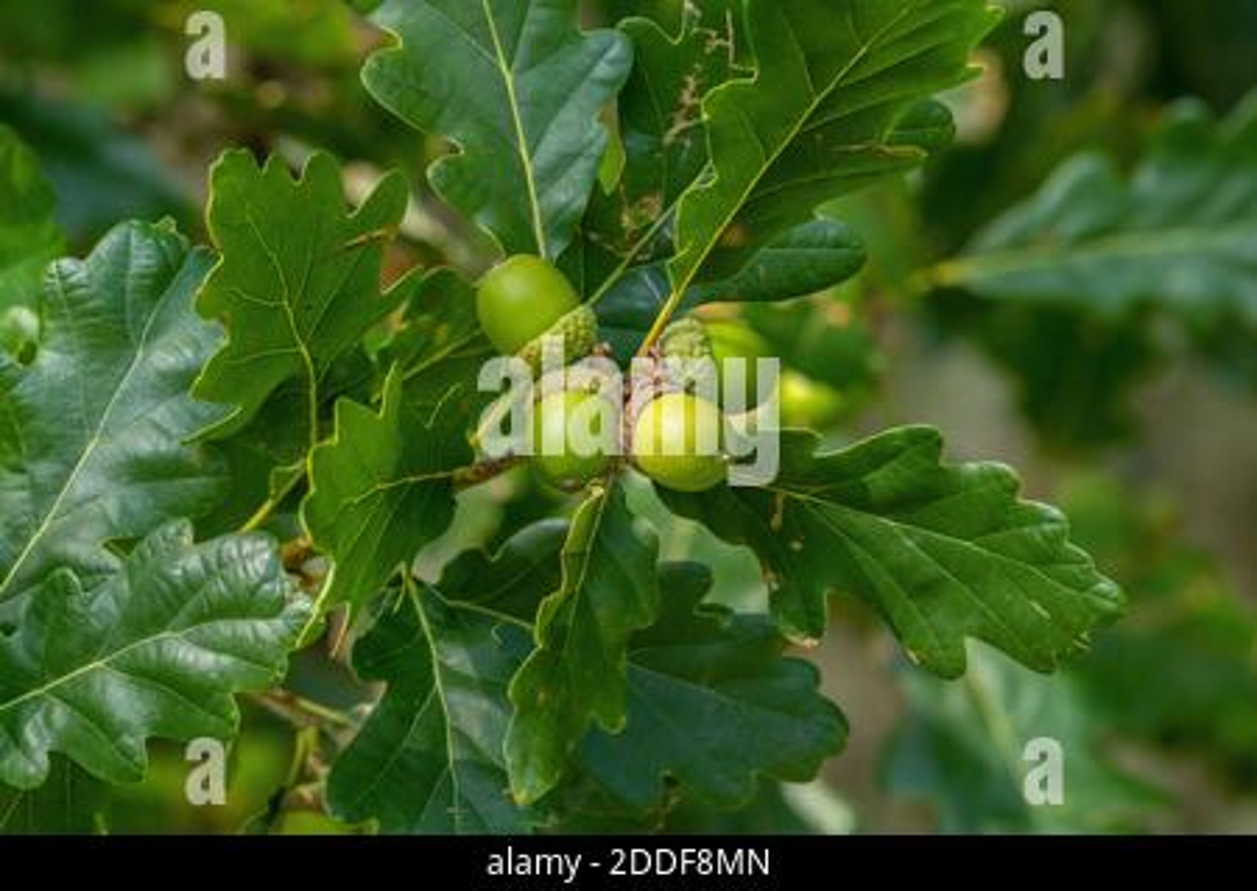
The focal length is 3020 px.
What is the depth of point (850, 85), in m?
0.481
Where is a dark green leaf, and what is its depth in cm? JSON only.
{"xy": [582, 643], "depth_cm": 48.9}
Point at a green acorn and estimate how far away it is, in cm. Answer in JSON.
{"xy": [565, 339], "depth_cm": 49.0}
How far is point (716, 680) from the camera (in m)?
0.551
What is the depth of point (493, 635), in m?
0.529
